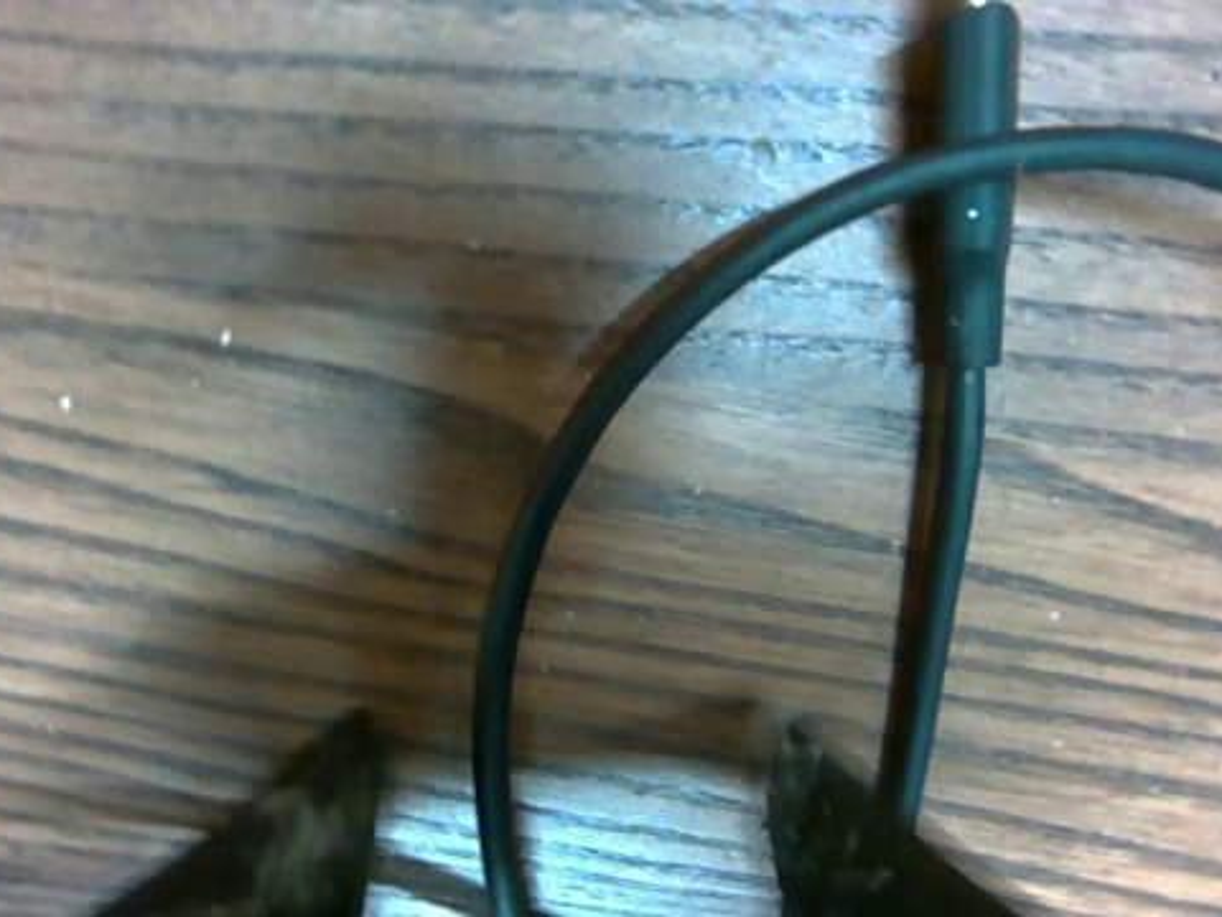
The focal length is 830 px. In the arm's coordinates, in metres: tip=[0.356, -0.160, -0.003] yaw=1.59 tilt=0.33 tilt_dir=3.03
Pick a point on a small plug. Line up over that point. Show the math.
Small plug: at (983, 80)
Spot straight below the gripper: (570, 736)
Offset right in the image ≈ 0.041 m
Offset up in the image ≈ 0.073 m
Image right, in the arm's axes = (cos(yaw), sin(yaw)) = (cos(1.59), sin(1.59)) = (-0.019, 1.000)
Image up, in the arm's axes = (-sin(yaw), cos(yaw)) = (-1.000, -0.019)
Move = offset right · image right + offset up · image up = 0.041 · (-0.019, 1.000) + 0.073 · (-1.000, -0.019) = (-0.074, 0.040) m
Target = tip + move = (0.356, -0.160) + (-0.074, 0.040) = (0.282, -0.120) m
Length of the move = √((-0.074)² + 0.040²) = 0.084 m
Lined up before the move (within 0.02 m)? 0.084 ≥ 0.02, so no
